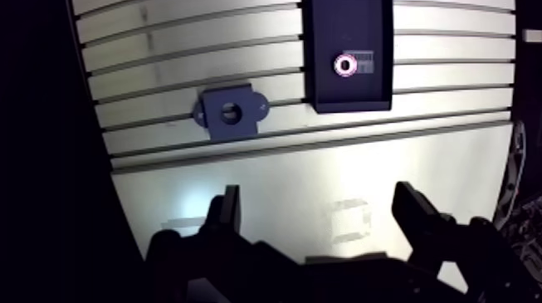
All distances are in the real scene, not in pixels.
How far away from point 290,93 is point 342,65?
0.301 feet

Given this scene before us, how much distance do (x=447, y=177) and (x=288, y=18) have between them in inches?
16.57

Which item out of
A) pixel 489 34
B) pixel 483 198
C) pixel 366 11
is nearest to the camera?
pixel 366 11

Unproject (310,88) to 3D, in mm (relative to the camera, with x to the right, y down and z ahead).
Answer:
(61, -98, 490)

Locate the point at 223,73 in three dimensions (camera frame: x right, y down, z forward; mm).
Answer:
(-72, -119, 473)

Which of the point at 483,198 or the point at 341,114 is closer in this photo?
the point at 341,114

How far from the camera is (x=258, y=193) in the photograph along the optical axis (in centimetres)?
54.3

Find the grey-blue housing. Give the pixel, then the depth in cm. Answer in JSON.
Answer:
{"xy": [230, 113], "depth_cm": 49.5}

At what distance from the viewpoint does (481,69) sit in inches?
19.23

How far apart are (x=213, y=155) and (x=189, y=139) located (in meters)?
0.049

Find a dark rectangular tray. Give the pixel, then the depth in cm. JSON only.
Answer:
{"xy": [347, 30], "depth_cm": 45.2}

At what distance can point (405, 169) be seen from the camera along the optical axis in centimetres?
54.4

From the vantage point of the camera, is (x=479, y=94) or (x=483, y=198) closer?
(x=479, y=94)

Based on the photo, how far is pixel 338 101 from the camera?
49.5cm

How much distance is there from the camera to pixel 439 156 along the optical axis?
1.768 ft

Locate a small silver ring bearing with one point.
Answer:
[344, 65]

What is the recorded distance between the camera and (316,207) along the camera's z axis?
22.16 inches

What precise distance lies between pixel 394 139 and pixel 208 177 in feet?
1.061

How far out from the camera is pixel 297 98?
0.501 meters

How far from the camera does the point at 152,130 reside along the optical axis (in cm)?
50.1
